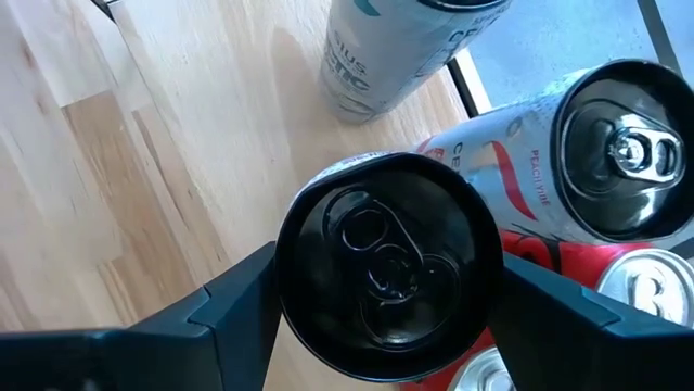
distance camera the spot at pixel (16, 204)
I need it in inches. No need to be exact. 10
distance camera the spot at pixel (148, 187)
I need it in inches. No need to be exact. 11
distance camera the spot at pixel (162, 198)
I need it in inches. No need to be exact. 11
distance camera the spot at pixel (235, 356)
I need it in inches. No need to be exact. 3
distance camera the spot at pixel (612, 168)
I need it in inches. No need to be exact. 4
